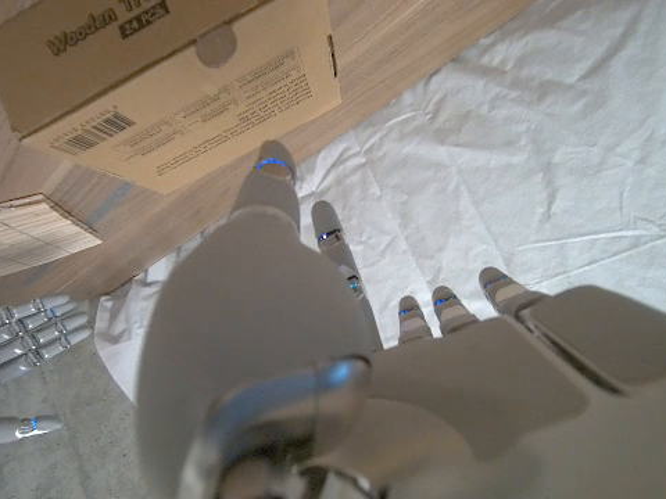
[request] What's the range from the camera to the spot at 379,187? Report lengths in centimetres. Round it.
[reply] I'd estimate 53 centimetres.
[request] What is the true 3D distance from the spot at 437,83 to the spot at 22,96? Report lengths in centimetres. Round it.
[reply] Close to 49 centimetres.
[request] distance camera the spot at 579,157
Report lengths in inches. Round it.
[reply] I'd say 16 inches.
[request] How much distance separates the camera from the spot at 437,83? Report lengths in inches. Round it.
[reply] 19 inches or so.
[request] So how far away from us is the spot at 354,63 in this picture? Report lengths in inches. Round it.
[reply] Depth: 15 inches.
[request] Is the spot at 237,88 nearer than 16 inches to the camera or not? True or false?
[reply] true
